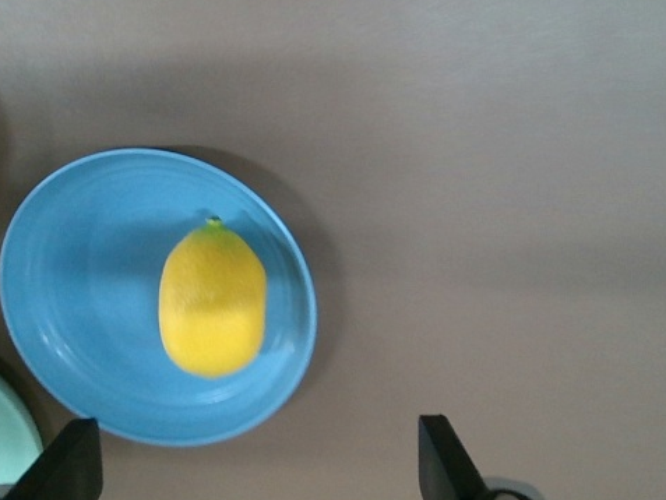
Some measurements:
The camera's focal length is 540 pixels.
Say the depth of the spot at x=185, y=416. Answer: 37.2cm
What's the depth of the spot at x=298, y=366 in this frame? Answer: 33.9cm
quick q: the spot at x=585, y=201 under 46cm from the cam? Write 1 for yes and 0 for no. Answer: 1
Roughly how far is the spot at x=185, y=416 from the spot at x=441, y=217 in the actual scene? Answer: 22.0cm
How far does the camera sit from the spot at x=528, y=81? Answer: 29.9cm
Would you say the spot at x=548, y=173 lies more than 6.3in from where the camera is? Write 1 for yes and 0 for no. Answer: 1
